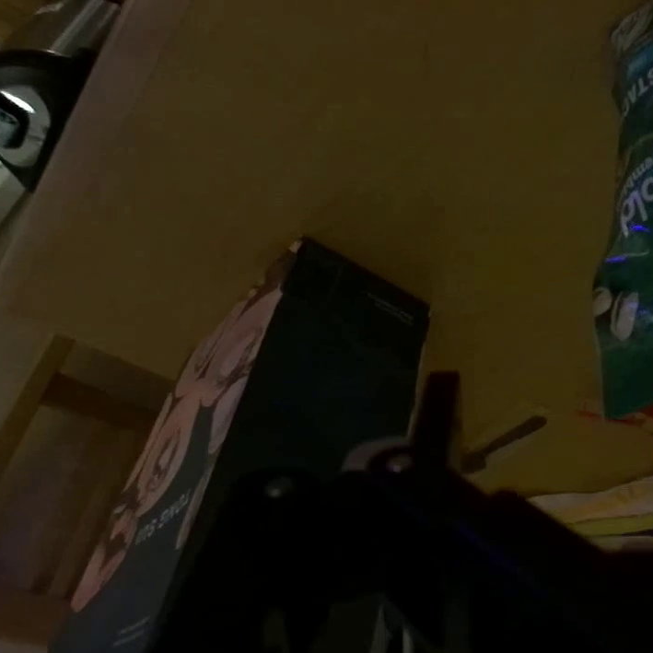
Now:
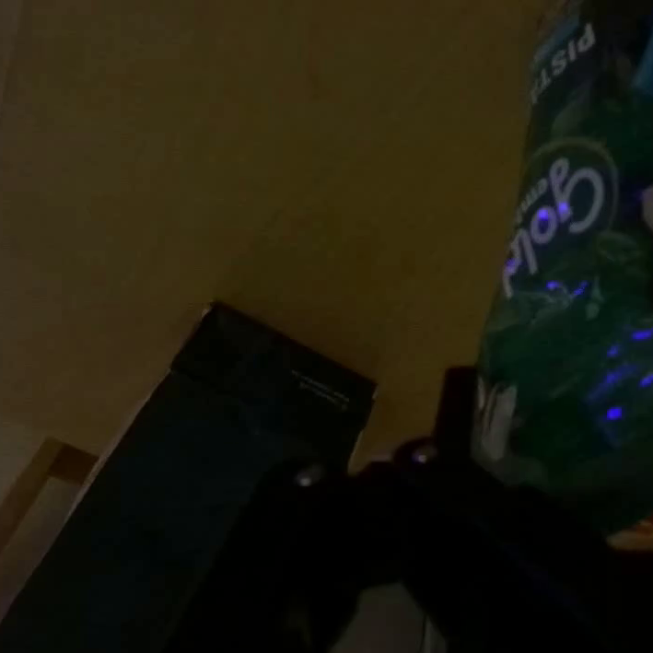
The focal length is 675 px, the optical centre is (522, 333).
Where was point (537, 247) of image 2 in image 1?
[646, 203]
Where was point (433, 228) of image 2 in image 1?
[501, 179]
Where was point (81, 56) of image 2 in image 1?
[232, 36]
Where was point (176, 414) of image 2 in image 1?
[293, 328]
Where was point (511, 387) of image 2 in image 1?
[633, 293]
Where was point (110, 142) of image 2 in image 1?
[241, 104]
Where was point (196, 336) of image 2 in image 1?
[295, 266]
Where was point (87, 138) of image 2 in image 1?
[221, 101]
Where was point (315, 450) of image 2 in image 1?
[394, 358]
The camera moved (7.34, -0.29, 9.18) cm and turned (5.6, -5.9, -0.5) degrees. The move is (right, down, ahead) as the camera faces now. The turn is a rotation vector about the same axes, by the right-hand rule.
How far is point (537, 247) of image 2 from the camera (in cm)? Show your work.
Same point in image 1: (646, 203)
Lens distortion: small
With the camera's turn undone = (646, 203) rotated by (-5.6, 5.9, 0.5) degrees = (718, 269)
Disparity in x = 718 - 537 = 181 px
Pixels from centre = 718 - 522 = 196 px
Depth = (focal length * move right - pixels from centre * move ahead) / disparity = (675 * 7.34 - 196 * 9.18) / 181 = (4954.5 - 1799.28) / 181 = 3155.22 / 181 = 17.4 cm
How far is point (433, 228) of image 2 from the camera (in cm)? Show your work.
Same point in image 1: (501, 179)
Lens distortion: small
With the camera's turn undone = (501, 179) rotated by (-5.6, 5.9, 0.5) degrees = (571, 247)
Disparity in x = 571 - 433 = 138 px
Pixels from centre = 571 - 522 = 49 px
Depth = (focal length * move right - pixels from centre * move ahead) / disparity = (675 * 7.34 - 49 * 9.18) / 138 = (4954.5 - 449.82) / 138 = 4504.68 / 138 = 32.6 cm
